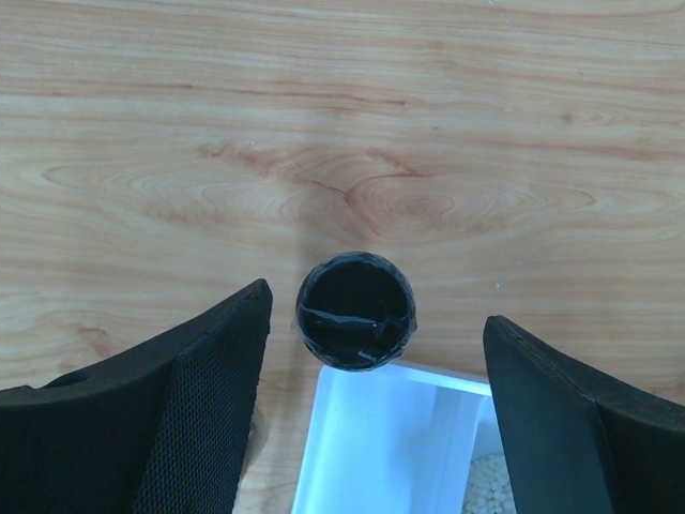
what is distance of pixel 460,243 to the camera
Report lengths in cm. 26.6 centimeters
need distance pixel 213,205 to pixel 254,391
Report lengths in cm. 15.7 centimeters
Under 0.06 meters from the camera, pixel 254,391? Nope
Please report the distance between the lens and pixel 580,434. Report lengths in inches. 3.0 inches
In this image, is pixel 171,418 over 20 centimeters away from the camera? Nope
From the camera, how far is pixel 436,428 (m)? 0.252 meters
